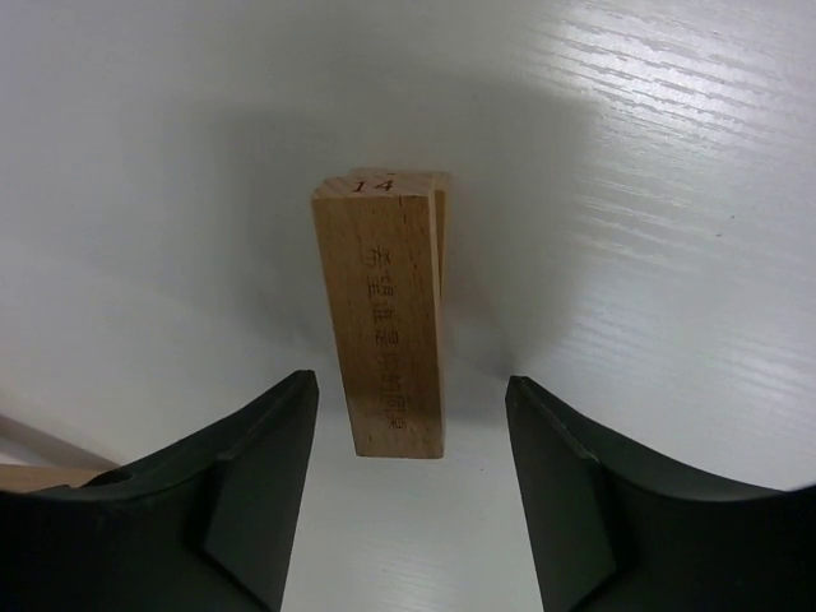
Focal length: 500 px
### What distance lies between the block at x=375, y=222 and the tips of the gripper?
About 0.062 meters

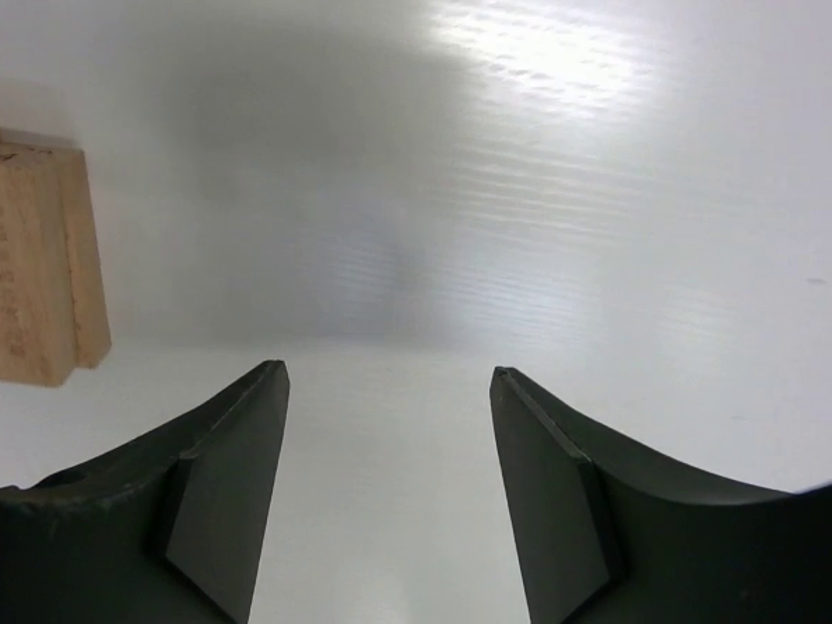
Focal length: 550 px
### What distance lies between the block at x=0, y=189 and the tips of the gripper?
About 0.115 meters

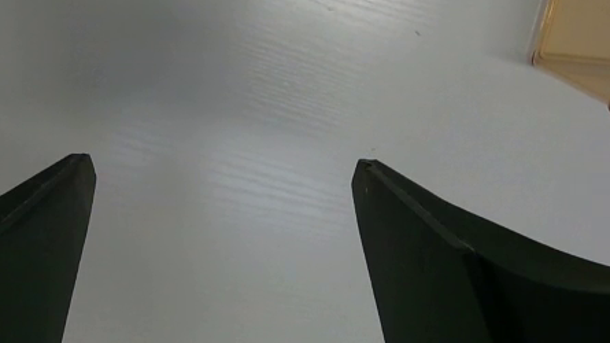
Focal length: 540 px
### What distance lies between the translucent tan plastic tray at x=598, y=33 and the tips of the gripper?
About 0.240 meters

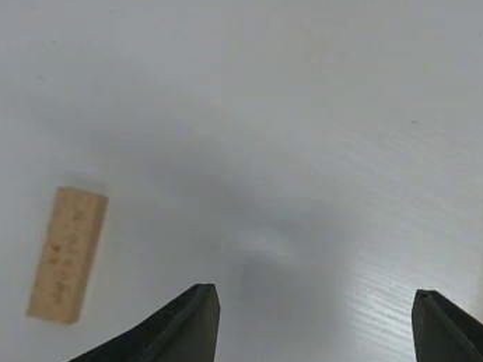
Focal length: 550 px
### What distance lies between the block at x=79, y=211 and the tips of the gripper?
About 0.212 meters

